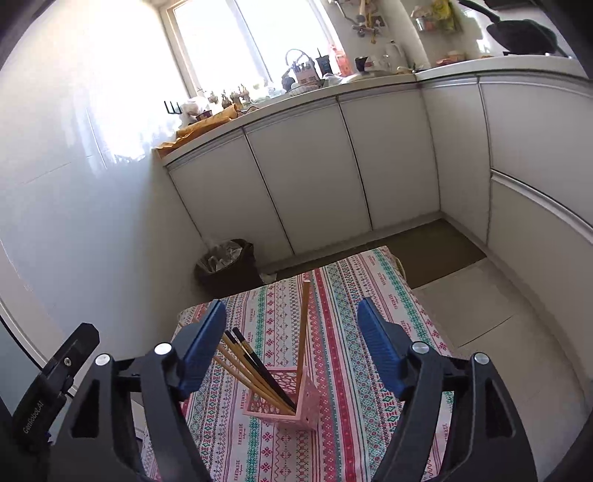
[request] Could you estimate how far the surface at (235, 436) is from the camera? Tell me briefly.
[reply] That's 279 millimeters.
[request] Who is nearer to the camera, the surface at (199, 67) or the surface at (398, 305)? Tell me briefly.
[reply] I'd say the surface at (398, 305).
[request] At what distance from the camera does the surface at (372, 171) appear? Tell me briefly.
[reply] About 929 millimeters from the camera.
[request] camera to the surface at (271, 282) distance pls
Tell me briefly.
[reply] Its depth is about 1126 millimeters.
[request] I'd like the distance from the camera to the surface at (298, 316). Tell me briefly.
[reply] It's 483 millimeters away.
